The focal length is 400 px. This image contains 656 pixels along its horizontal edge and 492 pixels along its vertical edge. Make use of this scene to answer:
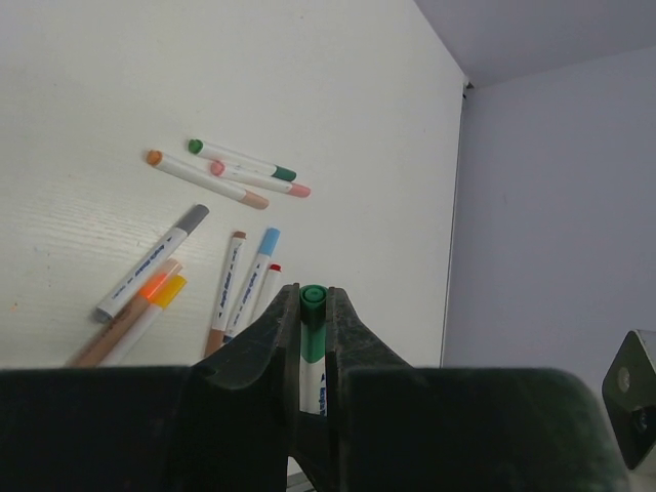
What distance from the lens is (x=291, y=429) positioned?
3.46 inches

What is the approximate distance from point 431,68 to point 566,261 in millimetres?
414

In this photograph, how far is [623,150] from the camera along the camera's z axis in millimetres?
675

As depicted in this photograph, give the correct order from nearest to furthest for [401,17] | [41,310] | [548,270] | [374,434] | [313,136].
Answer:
1. [374,434]
2. [41,310]
3. [313,136]
4. [401,17]
5. [548,270]

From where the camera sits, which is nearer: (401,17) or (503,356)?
(401,17)

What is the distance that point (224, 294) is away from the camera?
0.364 meters

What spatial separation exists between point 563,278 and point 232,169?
1.999 feet

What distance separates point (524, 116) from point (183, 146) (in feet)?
2.318

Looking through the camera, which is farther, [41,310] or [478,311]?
[478,311]

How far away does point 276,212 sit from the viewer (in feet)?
1.375

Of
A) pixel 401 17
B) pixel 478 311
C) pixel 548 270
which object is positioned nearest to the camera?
pixel 401 17

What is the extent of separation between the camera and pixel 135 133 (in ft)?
1.001

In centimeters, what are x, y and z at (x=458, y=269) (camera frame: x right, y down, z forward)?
(26.0, 3.5, 81.5)

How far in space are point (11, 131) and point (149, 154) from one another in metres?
0.086

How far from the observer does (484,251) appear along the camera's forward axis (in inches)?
31.15

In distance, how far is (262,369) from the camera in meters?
0.074

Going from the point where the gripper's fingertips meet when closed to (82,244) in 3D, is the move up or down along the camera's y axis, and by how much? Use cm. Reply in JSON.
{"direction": "up", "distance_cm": 2.1}

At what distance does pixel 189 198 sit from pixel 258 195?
0.077 metres

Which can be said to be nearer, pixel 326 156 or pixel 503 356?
pixel 326 156

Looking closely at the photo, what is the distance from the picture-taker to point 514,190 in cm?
77.7

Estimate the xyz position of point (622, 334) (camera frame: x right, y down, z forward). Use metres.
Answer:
(0.463, 0.131, 0.629)

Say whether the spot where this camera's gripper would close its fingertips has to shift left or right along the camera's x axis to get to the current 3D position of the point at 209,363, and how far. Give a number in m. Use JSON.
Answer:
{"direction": "left", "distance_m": 0.018}

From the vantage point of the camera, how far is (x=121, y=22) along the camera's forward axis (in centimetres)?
29.5

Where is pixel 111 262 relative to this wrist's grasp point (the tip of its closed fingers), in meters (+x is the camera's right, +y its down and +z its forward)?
(-0.155, -0.008, 0.143)

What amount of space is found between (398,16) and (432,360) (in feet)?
1.855

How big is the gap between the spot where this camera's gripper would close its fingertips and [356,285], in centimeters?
38.5

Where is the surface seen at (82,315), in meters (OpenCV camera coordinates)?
(-0.174, 0.044, 0.278)
